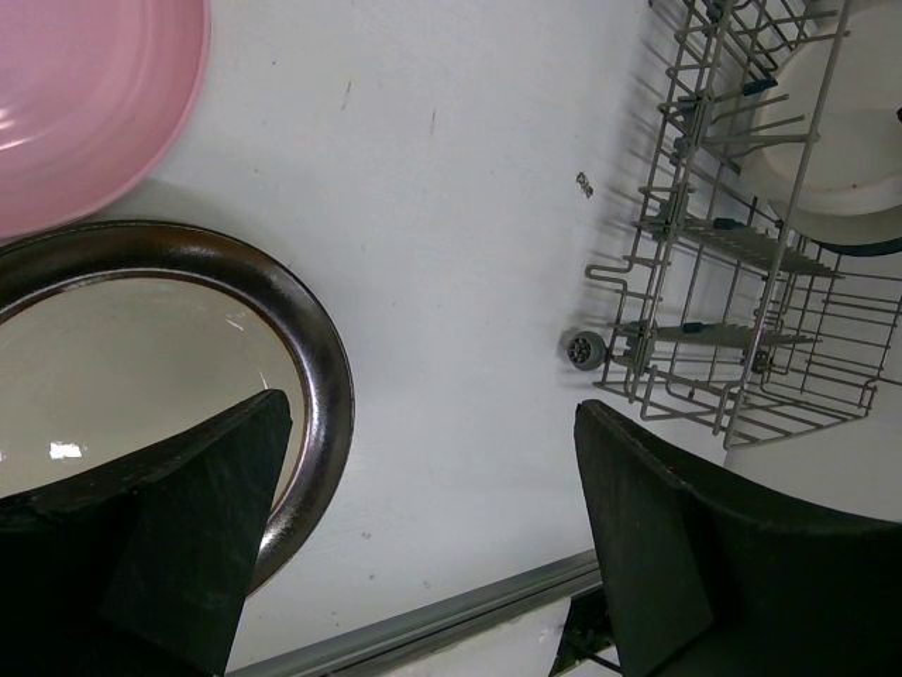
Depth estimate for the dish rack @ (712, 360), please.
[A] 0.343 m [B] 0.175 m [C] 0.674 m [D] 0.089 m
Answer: [C] 0.674 m
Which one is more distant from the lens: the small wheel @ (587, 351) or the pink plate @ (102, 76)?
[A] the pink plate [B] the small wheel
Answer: [B] the small wheel
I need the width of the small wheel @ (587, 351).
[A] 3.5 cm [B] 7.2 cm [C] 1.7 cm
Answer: [A] 3.5 cm
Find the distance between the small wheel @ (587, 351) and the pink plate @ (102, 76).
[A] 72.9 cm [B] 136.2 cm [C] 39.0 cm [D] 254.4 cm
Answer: [C] 39.0 cm
